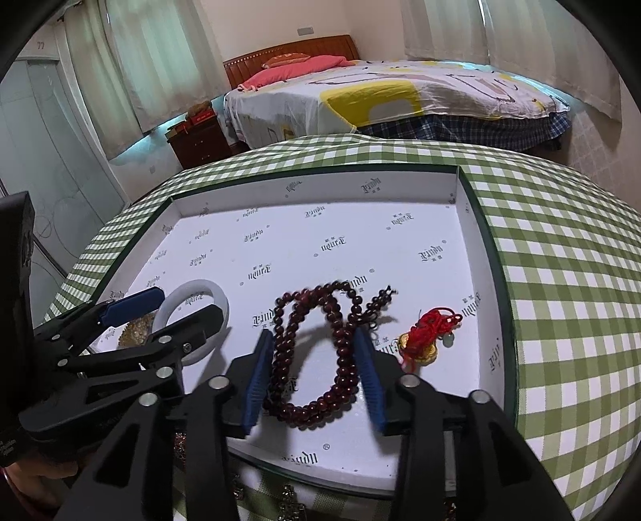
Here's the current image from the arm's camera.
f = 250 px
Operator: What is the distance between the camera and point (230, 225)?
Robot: 23.8 cm
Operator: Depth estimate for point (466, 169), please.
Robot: 20.9 cm
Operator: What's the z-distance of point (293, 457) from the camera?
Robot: 9.5 cm
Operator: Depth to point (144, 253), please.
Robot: 24.2 cm
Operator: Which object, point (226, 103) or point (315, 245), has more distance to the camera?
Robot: point (226, 103)
